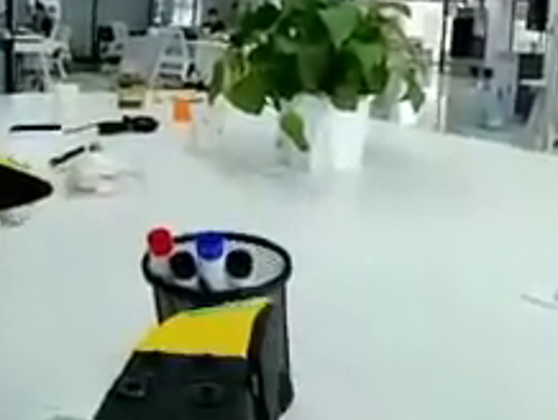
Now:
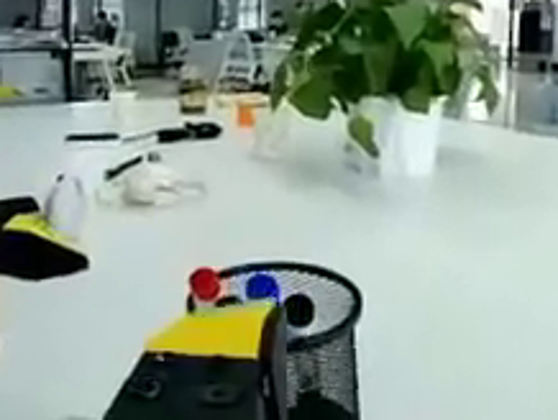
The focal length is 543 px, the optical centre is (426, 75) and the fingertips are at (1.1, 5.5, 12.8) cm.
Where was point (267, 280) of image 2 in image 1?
[215, 241]
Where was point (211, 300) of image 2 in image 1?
[164, 257]
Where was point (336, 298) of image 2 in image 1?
[270, 260]
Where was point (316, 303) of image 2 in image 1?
[253, 262]
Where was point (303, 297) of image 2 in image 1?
[242, 254]
